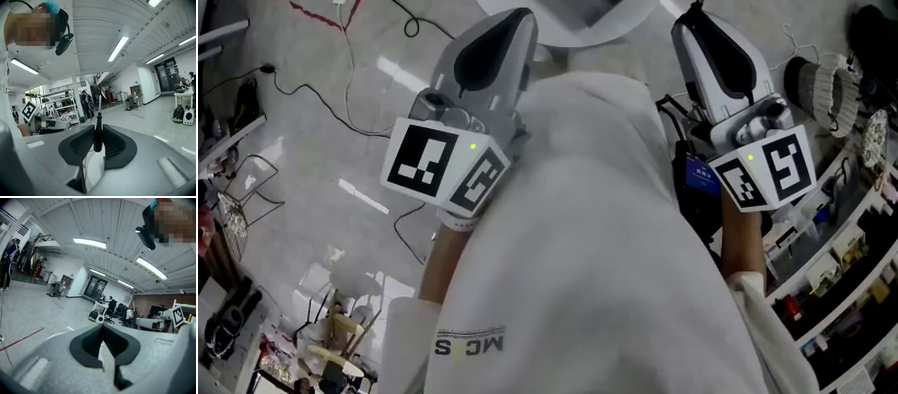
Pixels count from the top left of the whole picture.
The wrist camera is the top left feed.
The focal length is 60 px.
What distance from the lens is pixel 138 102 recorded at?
10.358ft

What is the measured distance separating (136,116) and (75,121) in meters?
3.066

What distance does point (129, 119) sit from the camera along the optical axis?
7.106ft

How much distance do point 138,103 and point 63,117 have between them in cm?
395.4

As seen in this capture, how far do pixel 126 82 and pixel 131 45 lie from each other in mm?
2635

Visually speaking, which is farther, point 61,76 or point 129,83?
point 129,83

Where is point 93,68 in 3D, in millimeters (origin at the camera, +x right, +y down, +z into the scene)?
(-299, -1870, 3461)

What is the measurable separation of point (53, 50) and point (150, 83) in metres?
5.365

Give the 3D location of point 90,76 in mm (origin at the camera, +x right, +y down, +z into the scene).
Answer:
(-629, -1833, 4801)

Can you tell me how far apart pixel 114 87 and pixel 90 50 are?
12.543 ft

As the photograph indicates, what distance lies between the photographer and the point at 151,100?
3020 mm

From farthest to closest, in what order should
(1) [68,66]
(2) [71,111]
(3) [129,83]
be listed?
(3) [129,83] > (2) [71,111] > (1) [68,66]

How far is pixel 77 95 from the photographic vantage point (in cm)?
349.1

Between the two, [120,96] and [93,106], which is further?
[120,96]

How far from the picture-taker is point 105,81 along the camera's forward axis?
5095 mm

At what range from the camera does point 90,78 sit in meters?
4.876

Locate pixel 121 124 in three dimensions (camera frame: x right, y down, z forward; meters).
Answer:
(0.874, 1.002, 2.036)

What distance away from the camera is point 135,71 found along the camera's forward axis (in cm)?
316.1

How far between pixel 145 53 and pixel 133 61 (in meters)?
0.935

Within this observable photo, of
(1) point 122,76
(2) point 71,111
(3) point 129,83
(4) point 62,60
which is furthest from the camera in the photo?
(1) point 122,76

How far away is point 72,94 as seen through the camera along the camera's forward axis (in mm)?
3040

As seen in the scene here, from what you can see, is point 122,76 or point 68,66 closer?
point 68,66

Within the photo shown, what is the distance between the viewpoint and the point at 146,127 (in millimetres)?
1347
